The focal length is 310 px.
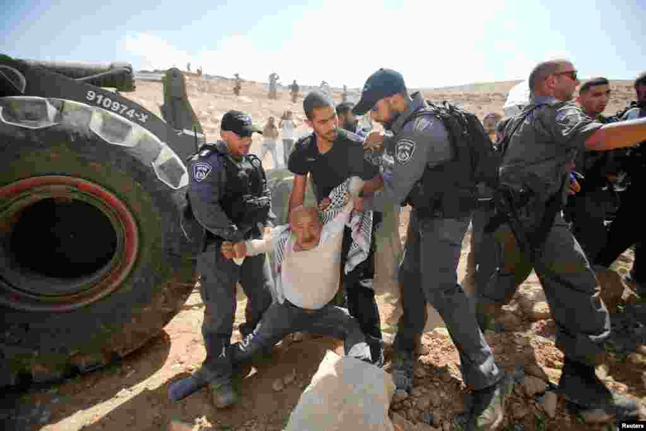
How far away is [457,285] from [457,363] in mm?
780

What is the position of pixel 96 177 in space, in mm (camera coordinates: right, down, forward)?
(-1609, -269, 2221)

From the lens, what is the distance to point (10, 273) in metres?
2.26

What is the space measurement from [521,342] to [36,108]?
13.3 ft

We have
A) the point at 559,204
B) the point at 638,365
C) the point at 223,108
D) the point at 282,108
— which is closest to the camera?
the point at 559,204

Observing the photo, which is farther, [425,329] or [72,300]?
[425,329]

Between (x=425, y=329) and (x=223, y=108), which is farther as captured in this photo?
(x=223, y=108)

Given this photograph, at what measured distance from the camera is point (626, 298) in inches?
123

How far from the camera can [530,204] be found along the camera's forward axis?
2.06 metres

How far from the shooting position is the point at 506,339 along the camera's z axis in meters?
2.61

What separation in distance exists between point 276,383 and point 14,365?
1.87 metres

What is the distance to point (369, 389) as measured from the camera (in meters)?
1.58

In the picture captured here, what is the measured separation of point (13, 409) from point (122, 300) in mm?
1084

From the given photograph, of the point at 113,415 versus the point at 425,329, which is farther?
the point at 425,329

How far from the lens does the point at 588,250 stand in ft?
9.94

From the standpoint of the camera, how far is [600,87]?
9.83ft

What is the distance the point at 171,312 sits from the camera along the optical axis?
2.46m

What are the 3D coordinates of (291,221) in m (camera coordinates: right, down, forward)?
(-0.21, 0.04, 2.14)

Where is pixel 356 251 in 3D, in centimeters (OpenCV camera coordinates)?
(23, 25, 219)

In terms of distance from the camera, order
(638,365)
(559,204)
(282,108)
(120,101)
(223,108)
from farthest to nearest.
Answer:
(282,108) > (223,108) > (120,101) > (638,365) > (559,204)

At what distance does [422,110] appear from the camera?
186 centimetres

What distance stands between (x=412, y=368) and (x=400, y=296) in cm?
50

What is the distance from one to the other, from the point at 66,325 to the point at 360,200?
231 cm
